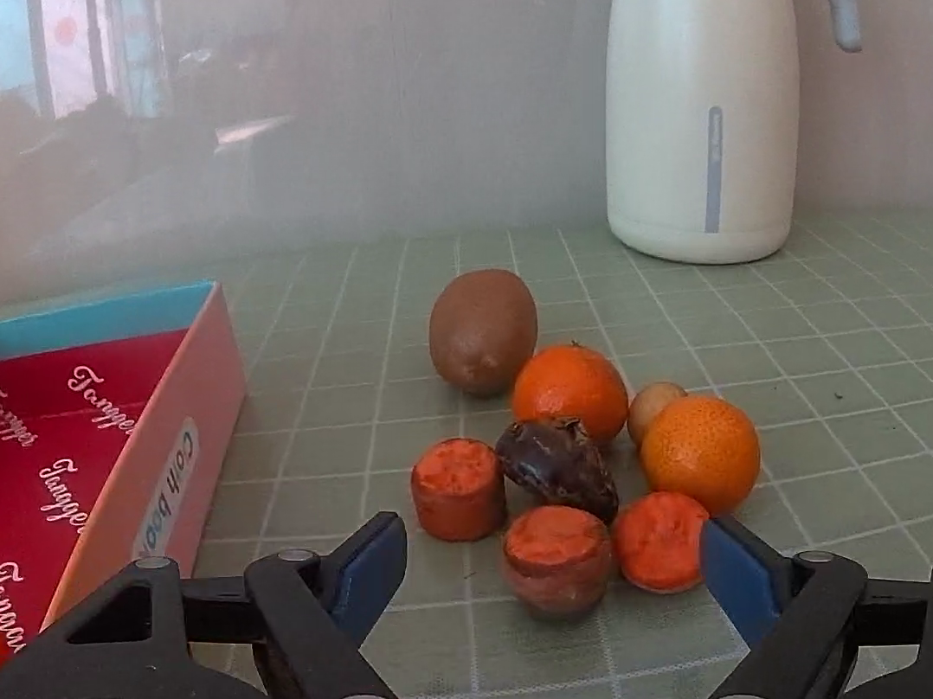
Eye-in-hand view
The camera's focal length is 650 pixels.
[request] Turn this picture upside down. Is the white jug then on the right or left of the kiwi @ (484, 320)?
[reply] left
[request] After exchanging the positions of the white jug and the dark wrinkled fruit @ (551, 460), would the camera see the dark wrinkled fruit @ (551, 460) as the more distant of the two?
[reply] yes
[request] To get the white jug more centred, should the arm rotate the camera a bit right?
[reply] yes
[request] In a depth map coloured red for near and blue for far, would the dark wrinkled fruit @ (551, 460) be bluer than the white jug?
[reply] no
[request] Reading the picture as a north-up map, is the white jug further south than the kiwi?
[reply] no
